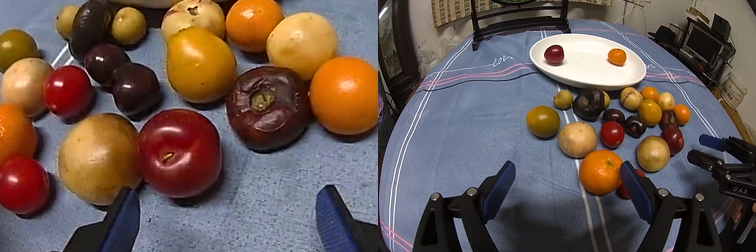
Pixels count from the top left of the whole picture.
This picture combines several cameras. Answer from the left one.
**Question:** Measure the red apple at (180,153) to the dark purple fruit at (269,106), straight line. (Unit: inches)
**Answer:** roughly 2.0 in

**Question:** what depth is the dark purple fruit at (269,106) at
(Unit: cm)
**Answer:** roughly 16.5 cm

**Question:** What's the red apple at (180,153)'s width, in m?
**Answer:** roughly 0.035 m

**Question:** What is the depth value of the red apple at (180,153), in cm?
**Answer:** roughly 13.8 cm

